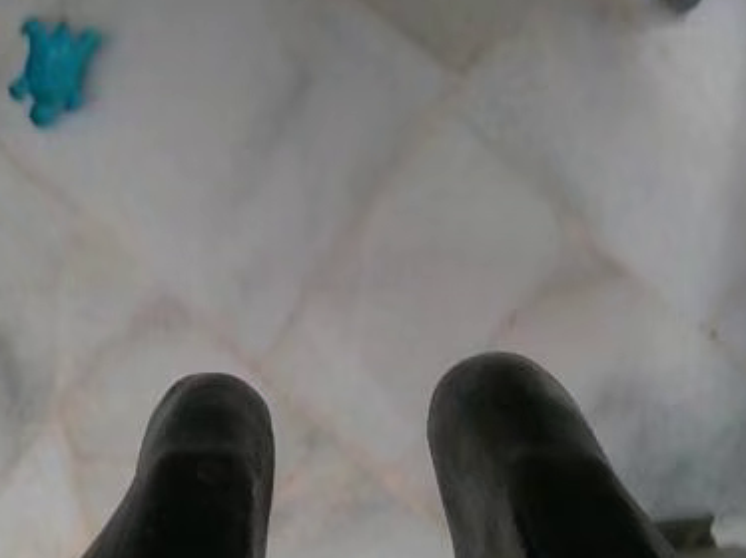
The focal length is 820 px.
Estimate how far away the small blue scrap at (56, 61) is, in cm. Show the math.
Actual size ≈ 9.0 cm
Endpoints: (41, 127), (65, 22)
Size in the image = √((65 - 41)² + (127 - 22)²) = 108 px
Distance from the camera = focal length × actual size / size in the image = 820 × 9.0 / 108 = 68.3 cm
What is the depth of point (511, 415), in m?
0.088
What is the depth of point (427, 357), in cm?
64.8
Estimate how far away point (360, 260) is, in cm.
65.7
